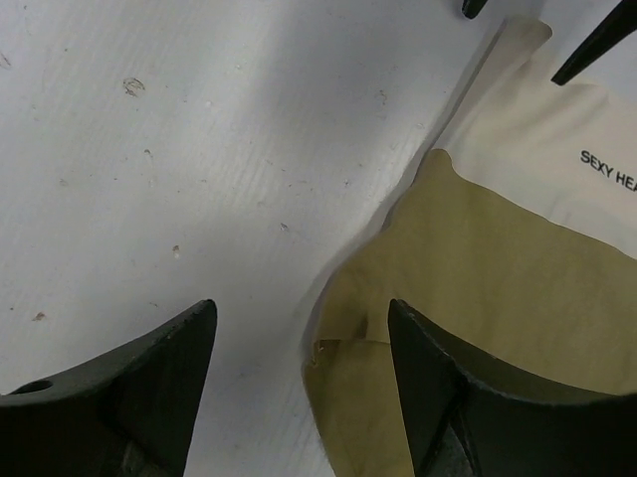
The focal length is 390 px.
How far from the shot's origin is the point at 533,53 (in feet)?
0.635

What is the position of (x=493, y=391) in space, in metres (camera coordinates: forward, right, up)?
(0.067, 0.029, -0.026)

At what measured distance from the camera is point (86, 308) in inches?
6.10

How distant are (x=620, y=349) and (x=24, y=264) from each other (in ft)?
0.945

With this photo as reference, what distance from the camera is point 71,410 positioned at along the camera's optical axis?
6.0 centimetres

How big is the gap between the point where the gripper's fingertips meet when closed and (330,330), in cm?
3.2

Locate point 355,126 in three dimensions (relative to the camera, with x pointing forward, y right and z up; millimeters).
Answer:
(176, 14, 52)

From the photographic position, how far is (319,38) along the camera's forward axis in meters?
0.171

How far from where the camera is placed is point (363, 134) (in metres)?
0.177

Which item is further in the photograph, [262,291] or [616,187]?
[616,187]

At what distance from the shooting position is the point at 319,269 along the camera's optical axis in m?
0.175

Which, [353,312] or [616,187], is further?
[616,187]

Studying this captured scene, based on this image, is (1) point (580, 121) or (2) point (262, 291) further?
(1) point (580, 121)

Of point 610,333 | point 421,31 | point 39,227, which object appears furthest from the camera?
point 610,333

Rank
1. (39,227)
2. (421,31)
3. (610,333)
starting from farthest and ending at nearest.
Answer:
(610,333) → (421,31) → (39,227)

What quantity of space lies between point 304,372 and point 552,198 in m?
0.152

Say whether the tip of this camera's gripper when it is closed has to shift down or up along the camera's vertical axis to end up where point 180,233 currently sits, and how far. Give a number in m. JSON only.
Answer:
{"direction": "up", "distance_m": 0.028}

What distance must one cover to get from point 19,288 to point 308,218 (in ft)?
0.386

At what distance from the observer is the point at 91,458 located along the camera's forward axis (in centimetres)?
6.6

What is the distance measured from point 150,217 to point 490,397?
0.142 metres

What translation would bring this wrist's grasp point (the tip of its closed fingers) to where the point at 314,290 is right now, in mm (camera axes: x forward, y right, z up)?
(26, 3, 2)

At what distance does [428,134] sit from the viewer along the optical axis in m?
0.184

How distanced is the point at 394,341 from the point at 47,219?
0.464 ft

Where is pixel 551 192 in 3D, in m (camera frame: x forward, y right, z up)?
(0.198, 0.117, 0.025)

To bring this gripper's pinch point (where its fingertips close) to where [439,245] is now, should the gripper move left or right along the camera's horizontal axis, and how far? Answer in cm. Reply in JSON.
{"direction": "right", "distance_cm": 6.2}

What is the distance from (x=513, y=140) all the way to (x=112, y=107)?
18.3cm

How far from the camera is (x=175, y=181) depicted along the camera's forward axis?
161 mm
